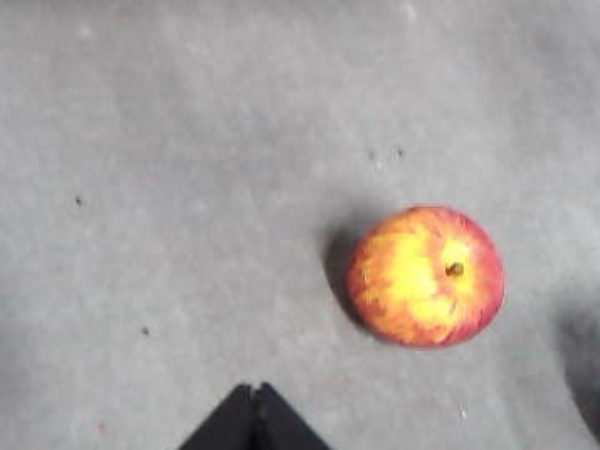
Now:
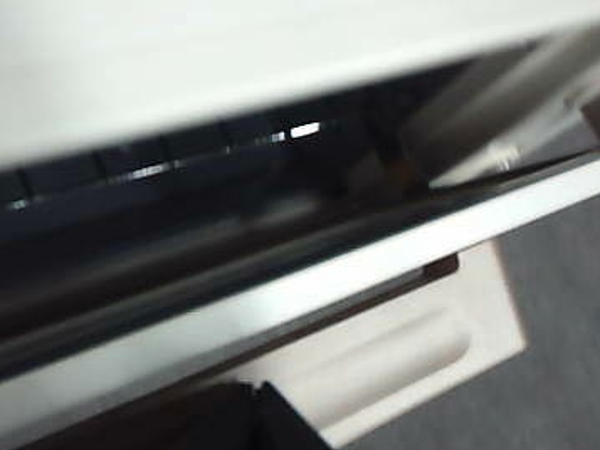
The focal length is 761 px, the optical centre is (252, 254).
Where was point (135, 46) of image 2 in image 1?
out of view
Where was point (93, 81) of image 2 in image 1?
out of view
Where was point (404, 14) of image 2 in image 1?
out of view
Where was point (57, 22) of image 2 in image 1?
out of view
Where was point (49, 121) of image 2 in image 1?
out of view
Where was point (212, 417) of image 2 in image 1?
on the gripper
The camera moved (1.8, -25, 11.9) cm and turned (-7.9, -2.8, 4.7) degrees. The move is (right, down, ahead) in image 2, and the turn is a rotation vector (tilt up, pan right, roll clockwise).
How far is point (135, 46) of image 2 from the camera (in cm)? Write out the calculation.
Match in image 1: out of view, so can't triangulate
Estimated depth ≈ 12.6 cm
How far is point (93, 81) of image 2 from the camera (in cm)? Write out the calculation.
Match in image 1: out of view, so can't triangulate
Estimated depth ≈ 12.1 cm
